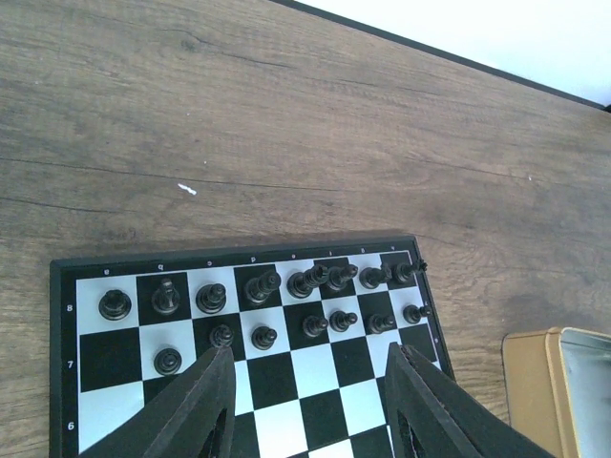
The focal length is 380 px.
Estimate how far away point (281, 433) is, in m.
0.239
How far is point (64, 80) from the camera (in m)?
0.279
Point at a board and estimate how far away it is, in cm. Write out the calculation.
Pixel: (310, 400)
Endpoints: (51, 346), (445, 346)
Apparent size = 445 - 51 = 394 px
True size ≈ 28.2 cm
Distance = focal length * true size / apparent size = 380 * 28.2 / 394 = 27.2 cm
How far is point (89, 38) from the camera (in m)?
0.299
